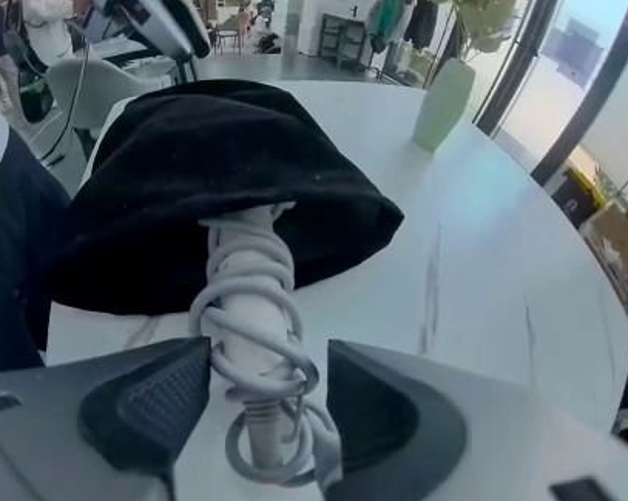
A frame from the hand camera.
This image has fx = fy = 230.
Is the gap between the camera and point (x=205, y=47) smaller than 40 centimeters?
yes
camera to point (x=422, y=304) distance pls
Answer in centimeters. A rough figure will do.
18 centimeters
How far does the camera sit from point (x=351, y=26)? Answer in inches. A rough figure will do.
98 inches
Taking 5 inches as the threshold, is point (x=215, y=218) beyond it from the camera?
no
